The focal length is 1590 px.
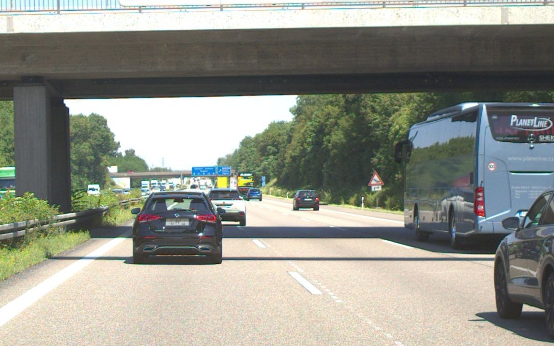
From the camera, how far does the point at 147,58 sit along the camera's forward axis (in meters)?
48.4

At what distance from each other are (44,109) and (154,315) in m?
30.5

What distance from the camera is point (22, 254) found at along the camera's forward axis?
28.5 meters

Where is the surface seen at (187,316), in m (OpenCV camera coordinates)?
(-1.05, 1.67, 18.65)

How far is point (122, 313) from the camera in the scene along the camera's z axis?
18.8m

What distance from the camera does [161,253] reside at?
29.2 m

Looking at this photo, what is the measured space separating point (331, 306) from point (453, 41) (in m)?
29.6

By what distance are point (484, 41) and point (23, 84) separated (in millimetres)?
16991

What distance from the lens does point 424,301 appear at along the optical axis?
70.1 feet

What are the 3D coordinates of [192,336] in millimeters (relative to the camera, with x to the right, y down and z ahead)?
(-864, 1648, 16102)

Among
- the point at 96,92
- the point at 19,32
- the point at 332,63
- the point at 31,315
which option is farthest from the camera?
the point at 96,92

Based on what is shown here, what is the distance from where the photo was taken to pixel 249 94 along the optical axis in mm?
57789

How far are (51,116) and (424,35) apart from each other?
11.6 m

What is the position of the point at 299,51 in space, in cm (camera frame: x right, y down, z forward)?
(66, -368, 4856)

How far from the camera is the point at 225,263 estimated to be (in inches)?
1173

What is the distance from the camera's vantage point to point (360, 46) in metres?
48.6

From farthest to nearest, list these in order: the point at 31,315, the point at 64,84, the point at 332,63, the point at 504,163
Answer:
the point at 64,84
the point at 332,63
the point at 504,163
the point at 31,315

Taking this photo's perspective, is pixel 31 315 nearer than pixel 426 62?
Yes

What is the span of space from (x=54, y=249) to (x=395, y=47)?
1901cm

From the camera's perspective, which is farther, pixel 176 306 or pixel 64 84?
pixel 64 84

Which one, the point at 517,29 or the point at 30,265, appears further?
the point at 517,29

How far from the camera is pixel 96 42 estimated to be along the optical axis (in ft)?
158

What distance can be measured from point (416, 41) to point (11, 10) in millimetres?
12405
